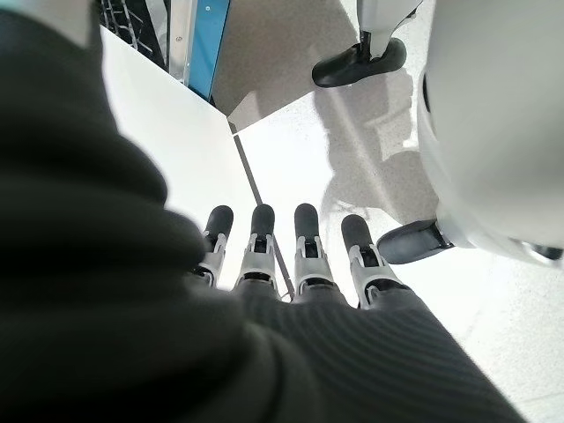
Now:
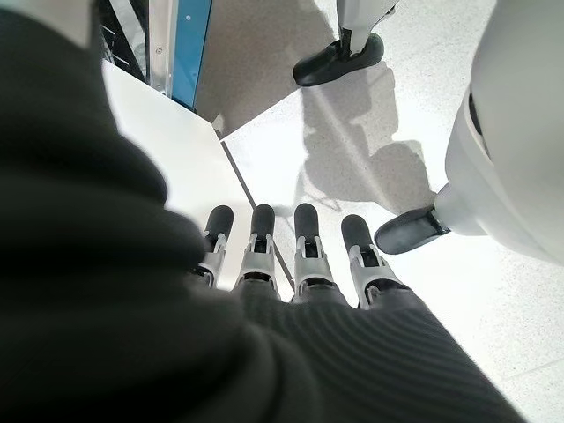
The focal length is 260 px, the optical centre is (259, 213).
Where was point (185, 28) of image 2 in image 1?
[204, 19]
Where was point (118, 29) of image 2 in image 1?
[147, 18]
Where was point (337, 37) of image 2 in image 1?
[358, 40]
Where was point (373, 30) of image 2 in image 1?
[394, 35]
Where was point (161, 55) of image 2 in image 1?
[181, 44]
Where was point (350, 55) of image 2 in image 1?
[370, 59]
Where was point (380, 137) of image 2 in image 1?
[393, 143]
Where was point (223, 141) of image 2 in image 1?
[236, 135]
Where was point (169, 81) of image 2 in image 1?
[187, 70]
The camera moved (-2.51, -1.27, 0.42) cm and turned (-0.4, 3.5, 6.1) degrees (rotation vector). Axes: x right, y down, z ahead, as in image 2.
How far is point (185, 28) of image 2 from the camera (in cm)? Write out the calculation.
Match in image 1: (204, 19)
Lens distortion: small
With the camera's turn undone = (204, 19) rotated by (0.4, -3.5, -6.1) degrees = (166, 21)
Shift in x = 166 - 185 = -19 px
Pixels from centre = 166 - 259 = -93 px
Depth = (focal length × move right - pixels from centre × move ahead) / shift = (260 × (-2.51) - (-93) × 0.42) / (-19) = (-652.6 - (-39.06)) / (-19) = -613.54 / (-19) = 32.3 cm
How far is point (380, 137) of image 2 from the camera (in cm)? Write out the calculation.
Match in image 1: (393, 143)
Lens distortion: small
With the camera's turn undone = (393, 143) rotated by (0.4, -3.5, -6.1) degrees = (366, 130)
Shift in x = 366 - 380 = -14 px
Pixels from centre = 366 - 259 = 107 px
Depth = (focal length × move right - pixels from centre × move ahead) / shift = (260 × (-2.51) - 107 × 0.42) / (-14) = (-652.6 - 44.94) / (-14) = -697.54 / (-14) = 49.8 cm
